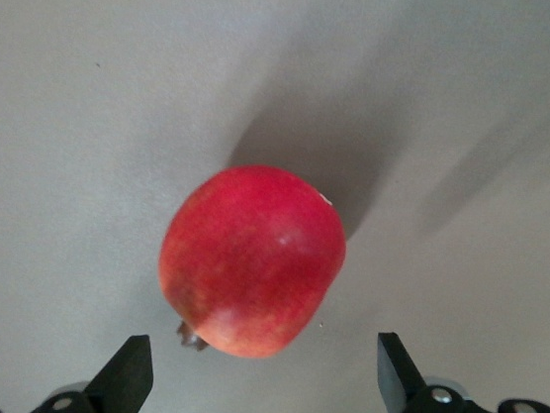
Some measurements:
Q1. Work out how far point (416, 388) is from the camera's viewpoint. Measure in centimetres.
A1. 11.1

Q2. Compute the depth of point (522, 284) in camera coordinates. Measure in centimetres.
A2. 20.7

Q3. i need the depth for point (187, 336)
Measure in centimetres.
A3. 16.9

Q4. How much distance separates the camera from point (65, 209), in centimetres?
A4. 20.7

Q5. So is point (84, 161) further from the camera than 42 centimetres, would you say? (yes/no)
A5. no

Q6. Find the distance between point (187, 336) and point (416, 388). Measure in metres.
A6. 0.099

